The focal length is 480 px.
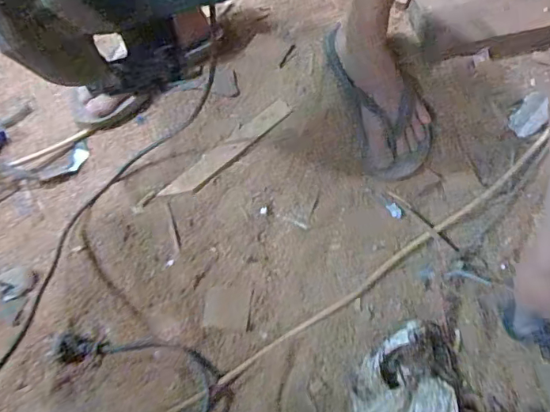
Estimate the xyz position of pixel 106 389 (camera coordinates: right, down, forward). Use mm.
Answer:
(-210, 230, 610)

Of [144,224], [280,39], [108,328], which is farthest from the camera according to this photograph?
[280,39]

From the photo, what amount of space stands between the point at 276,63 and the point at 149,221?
0.338 m

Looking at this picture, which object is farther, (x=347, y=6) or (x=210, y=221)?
(x=347, y=6)

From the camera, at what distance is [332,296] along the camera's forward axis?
650 mm

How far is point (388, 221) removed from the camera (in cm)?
68.5

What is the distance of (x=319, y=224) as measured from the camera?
0.696 meters

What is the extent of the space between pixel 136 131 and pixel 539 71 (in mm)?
650

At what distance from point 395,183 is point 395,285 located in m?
0.156

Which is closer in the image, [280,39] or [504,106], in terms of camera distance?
[504,106]

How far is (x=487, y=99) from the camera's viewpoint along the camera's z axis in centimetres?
75.3

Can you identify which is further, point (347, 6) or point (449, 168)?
point (347, 6)

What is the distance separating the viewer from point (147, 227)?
0.704 meters

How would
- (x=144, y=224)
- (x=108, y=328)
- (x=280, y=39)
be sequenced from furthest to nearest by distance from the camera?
(x=280, y=39) > (x=144, y=224) > (x=108, y=328)

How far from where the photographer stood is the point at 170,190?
0.726 m

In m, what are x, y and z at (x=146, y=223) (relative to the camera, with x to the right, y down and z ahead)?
(-0.186, 0.025, 0.707)

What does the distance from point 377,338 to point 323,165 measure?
0.265 metres

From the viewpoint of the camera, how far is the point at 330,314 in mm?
639

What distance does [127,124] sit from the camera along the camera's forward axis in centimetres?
77.6

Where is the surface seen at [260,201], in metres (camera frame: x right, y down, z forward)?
(-0.020, -0.007, 0.712)

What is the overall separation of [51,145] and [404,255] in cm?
56.3

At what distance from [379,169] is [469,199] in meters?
0.140

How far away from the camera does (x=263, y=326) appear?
2.093 feet
